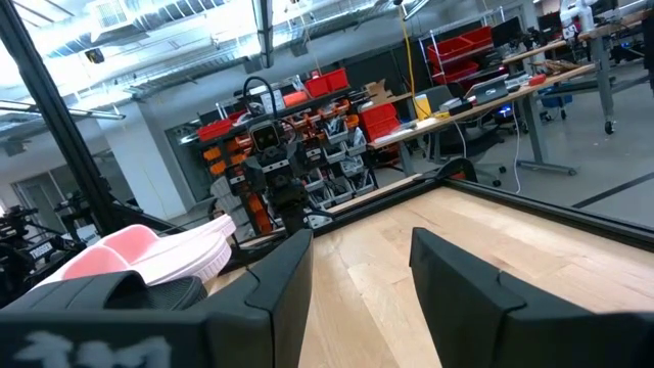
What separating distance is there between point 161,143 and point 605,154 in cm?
567.4

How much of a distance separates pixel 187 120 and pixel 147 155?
0.86 m

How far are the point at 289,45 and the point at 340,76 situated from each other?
321.8 cm

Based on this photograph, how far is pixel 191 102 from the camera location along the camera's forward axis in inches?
208.18

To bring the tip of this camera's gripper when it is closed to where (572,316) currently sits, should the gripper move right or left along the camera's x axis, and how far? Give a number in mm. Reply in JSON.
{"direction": "right", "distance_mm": 23}

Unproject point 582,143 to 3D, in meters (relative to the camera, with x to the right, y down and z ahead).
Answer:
(2.446, -0.419, 3.142)

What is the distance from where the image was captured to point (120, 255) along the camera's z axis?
1.264 ft

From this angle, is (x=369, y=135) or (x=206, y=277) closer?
(x=206, y=277)

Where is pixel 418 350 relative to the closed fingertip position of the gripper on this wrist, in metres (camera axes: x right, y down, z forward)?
(0.083, 0.151, 0.233)

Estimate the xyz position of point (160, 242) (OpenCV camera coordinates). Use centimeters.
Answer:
(-22.4, 7.4, 43.9)

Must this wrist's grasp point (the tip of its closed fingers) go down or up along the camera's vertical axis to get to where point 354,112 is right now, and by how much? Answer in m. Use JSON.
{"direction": "up", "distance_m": 0.586}

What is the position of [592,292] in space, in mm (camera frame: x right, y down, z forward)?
(267, 107, 331)

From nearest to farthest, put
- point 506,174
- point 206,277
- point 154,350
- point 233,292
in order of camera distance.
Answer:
point 154,350, point 233,292, point 206,277, point 506,174

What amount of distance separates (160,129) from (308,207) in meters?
5.31

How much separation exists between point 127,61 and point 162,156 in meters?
1.56

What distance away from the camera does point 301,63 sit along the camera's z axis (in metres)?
5.26

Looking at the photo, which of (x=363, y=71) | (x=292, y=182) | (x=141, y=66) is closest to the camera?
(x=292, y=182)

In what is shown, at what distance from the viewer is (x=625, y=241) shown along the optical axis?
0.38 meters

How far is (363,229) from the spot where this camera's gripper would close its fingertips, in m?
0.62

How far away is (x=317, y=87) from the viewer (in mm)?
2387

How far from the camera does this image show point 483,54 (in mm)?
4991

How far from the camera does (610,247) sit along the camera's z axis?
382 millimetres

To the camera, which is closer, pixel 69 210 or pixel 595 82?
pixel 595 82

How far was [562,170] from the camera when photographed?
2.67 m

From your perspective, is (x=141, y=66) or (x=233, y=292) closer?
(x=233, y=292)

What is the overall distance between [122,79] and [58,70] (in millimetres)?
781

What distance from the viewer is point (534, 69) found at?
279.5cm
